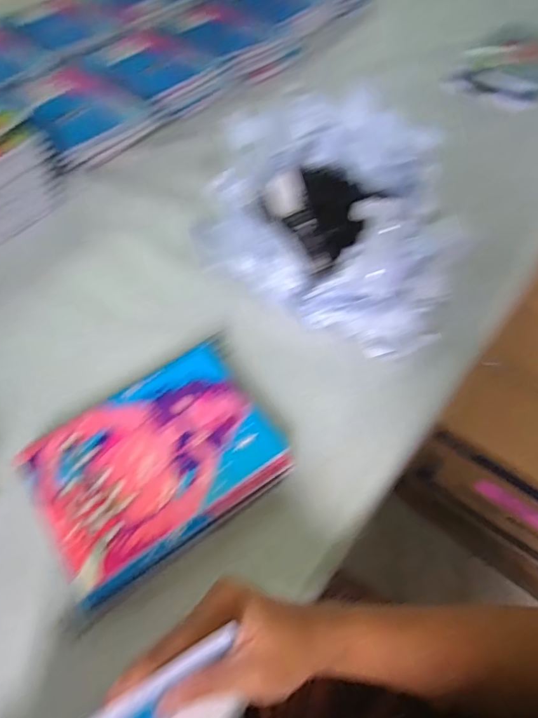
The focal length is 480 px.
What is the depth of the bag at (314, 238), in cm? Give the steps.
Edge pixels: (195, 233), (464, 233)
Real span ≈ 31.9 cm
Apparent span = 464 − 195 = 269 px
Distance from the camera = focal length × real span / apparent span = 480 × 31.9 / 269 = 56.9 cm
